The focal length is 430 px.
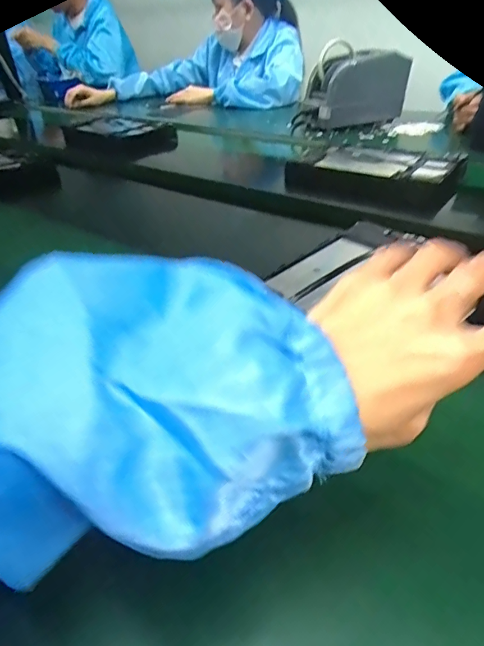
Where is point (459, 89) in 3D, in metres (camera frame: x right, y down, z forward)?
(0.486, -0.524, 0.967)

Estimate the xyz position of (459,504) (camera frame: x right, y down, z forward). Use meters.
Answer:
(0.389, 0.324, 0.771)

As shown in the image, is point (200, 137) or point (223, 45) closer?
point (200, 137)

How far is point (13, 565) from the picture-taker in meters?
0.157

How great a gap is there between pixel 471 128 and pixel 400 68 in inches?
9.41

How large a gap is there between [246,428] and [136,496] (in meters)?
0.040

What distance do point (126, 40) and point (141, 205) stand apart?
1.601 meters

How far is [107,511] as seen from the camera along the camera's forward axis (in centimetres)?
12.9

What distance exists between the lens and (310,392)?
0.146 metres

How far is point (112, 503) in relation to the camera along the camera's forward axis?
0.130 meters

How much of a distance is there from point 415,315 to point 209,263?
0.083m

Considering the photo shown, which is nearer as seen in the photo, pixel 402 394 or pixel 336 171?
pixel 402 394

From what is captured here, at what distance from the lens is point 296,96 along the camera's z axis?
126.4cm

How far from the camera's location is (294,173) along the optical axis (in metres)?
0.712

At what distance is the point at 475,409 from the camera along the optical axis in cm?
80.4

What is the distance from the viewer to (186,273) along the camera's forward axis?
7.11 inches

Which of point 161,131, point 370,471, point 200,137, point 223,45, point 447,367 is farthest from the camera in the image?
point 223,45

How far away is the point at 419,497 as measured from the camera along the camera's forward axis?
785mm

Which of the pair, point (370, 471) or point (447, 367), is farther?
point (370, 471)

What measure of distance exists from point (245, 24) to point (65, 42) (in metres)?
1.044

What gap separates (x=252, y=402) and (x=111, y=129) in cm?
104.1

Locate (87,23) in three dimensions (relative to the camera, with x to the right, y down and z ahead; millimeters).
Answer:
(-659, -1273, 1837)

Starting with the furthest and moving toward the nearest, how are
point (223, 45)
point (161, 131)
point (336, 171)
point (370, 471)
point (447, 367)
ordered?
point (223, 45) → point (161, 131) → point (370, 471) → point (336, 171) → point (447, 367)
